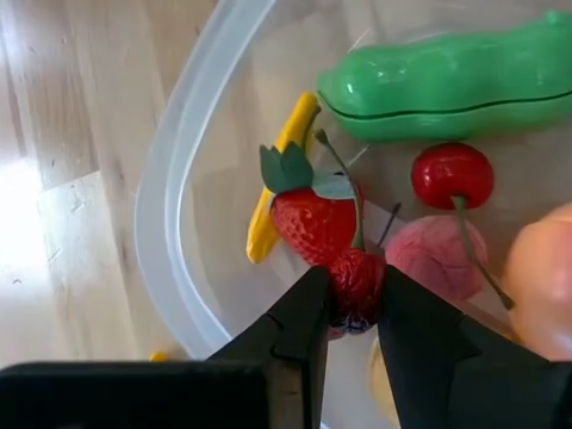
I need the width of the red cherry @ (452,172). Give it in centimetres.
2.4
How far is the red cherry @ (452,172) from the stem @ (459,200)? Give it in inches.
0.3
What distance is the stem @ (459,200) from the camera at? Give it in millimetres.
114
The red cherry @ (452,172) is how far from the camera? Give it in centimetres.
11.3
